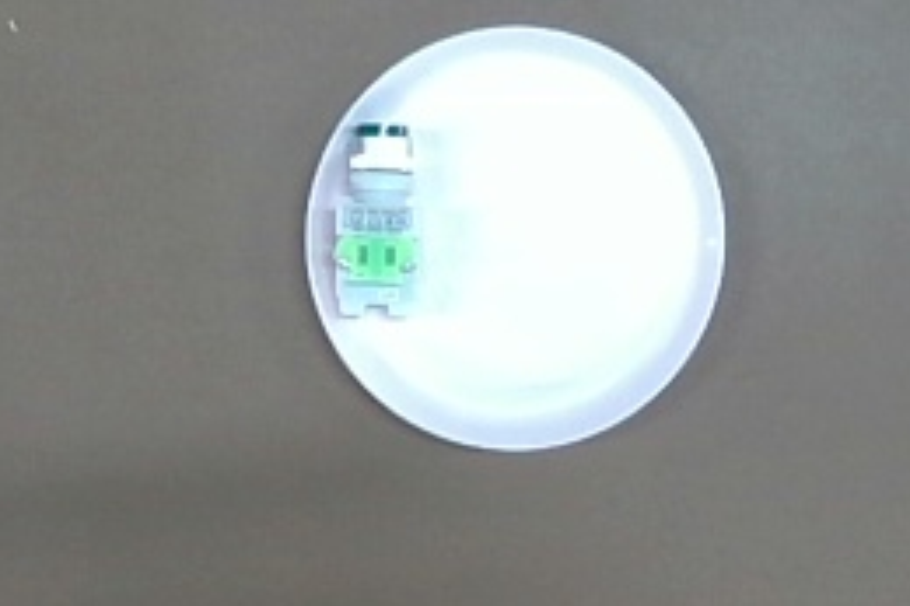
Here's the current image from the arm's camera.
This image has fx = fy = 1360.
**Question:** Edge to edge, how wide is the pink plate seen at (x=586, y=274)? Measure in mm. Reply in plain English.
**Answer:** The width of the pink plate seen at (x=586, y=274) is 185 millimetres.

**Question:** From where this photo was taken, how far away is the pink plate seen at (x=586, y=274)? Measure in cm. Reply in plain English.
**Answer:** In this image, the depth of the pink plate seen at (x=586, y=274) is roughly 60.8 centimetres.

